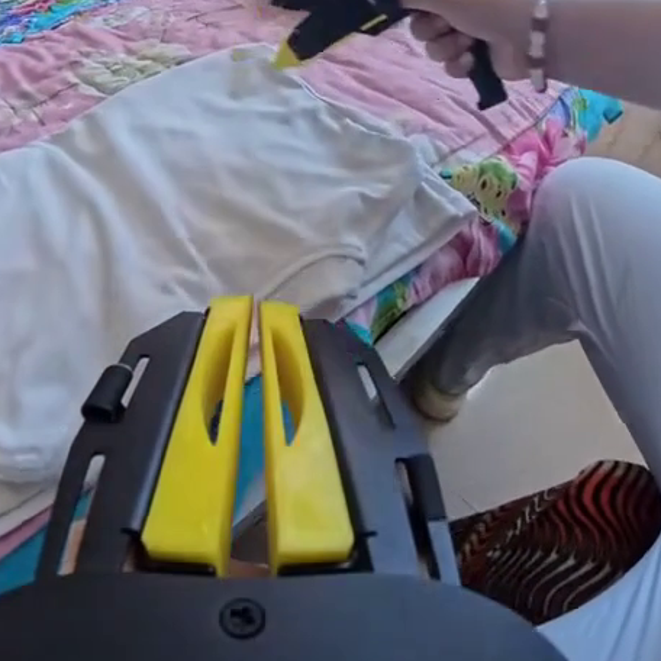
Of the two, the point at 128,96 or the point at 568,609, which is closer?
the point at 568,609

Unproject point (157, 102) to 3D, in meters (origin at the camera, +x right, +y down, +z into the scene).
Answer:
(-0.192, -0.261, 0.390)

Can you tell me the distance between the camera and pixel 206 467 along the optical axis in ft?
0.24

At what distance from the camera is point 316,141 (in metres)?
0.37

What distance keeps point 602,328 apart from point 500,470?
2.127 feet

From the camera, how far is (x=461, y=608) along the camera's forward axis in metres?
0.05

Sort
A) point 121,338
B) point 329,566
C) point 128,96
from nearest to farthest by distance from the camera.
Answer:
point 329,566, point 121,338, point 128,96

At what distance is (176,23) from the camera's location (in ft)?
1.99

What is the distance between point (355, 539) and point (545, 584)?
337 millimetres

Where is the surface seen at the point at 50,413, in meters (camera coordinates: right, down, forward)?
(-0.167, 0.054, 0.206)

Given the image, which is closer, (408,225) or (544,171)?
(408,225)

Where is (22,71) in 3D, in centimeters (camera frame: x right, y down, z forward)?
(-51.0, -43.9, 46.9)

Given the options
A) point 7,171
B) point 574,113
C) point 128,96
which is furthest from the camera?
point 574,113

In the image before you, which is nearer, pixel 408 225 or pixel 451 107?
pixel 408 225

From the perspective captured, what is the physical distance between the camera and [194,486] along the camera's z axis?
6.9cm

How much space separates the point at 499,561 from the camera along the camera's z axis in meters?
0.36

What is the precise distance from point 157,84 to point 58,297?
324 millimetres

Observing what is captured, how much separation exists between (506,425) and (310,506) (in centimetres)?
104.9

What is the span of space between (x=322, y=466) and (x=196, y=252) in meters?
0.24

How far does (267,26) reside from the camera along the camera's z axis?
639mm

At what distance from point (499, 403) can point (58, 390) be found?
1.02m

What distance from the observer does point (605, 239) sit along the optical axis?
0.39 m

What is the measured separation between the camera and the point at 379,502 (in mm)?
72
